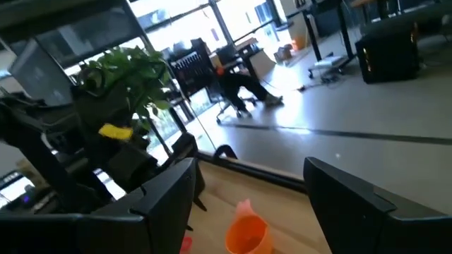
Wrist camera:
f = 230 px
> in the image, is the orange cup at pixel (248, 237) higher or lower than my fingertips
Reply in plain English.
In the image, the orange cup at pixel (248, 237) appears lower than the fingertips.
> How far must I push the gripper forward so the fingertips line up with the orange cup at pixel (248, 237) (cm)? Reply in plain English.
Along where the gripper points, the separation between its tips and the orange cup at pixel (248, 237) is 22.7 cm.
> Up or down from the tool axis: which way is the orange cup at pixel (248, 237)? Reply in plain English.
In gripper coordinates, the vertical direction toward the orange cup at pixel (248, 237) is down.
